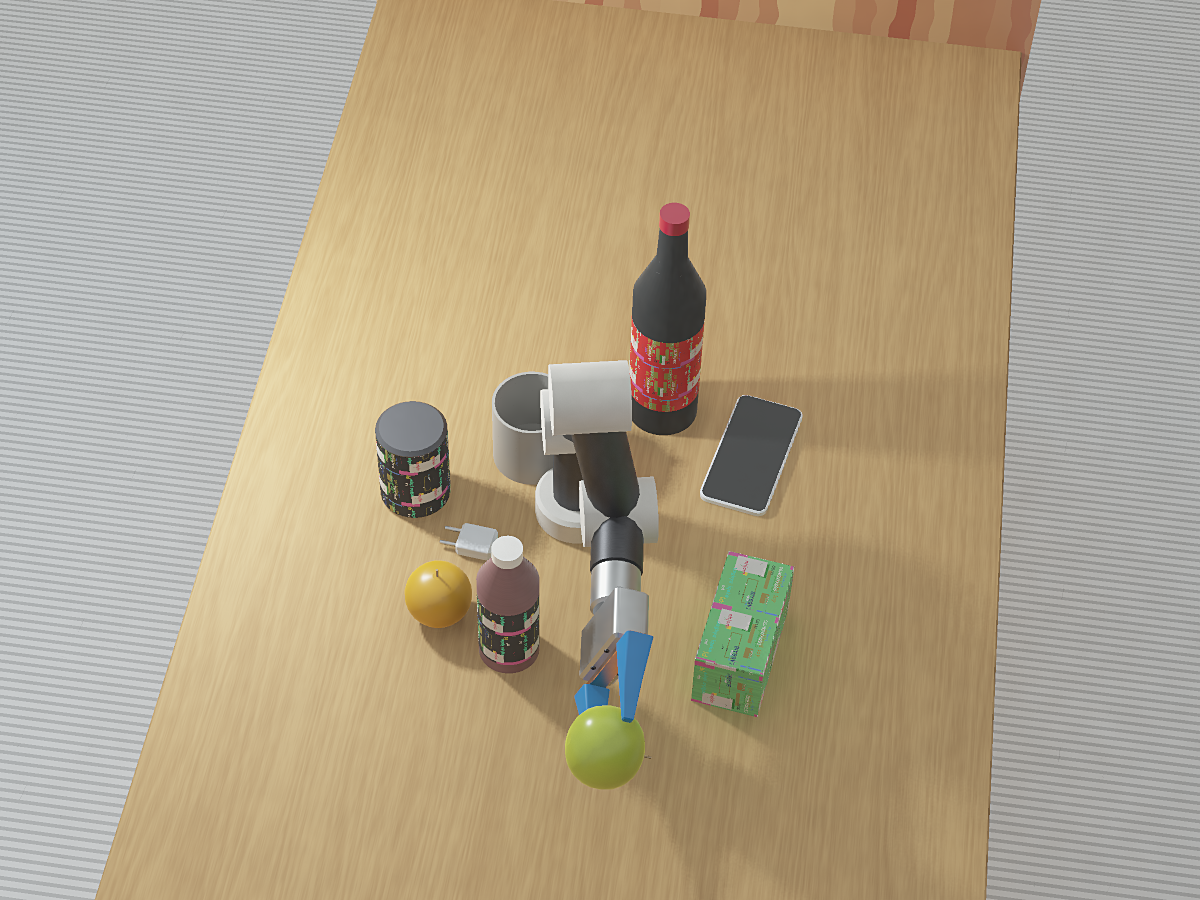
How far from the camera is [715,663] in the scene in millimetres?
2211

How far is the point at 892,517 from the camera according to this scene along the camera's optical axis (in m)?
2.422

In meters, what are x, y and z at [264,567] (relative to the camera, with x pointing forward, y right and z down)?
(2.365, -0.345, 0.121)

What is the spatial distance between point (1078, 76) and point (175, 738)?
225.3 cm

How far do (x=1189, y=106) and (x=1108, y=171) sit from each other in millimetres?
224

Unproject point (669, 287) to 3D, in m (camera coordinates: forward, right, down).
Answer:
(2.325, 0.070, -0.164)

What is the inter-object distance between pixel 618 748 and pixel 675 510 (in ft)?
1.372

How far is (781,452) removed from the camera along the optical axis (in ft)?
8.083

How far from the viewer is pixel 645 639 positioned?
2.098 metres

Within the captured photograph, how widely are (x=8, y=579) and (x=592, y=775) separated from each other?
4.568ft

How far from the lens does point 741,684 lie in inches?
87.61

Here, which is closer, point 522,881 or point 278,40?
point 522,881

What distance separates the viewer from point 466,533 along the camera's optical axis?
93.64 inches

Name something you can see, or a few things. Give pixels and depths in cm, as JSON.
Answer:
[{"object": "box", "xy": [742, 634], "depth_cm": 223.3}]

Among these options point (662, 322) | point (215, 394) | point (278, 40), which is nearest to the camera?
point (662, 322)

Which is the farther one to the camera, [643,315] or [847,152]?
[847,152]

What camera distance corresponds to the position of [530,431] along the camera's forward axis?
2.374 m

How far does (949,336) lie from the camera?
258.5 centimetres
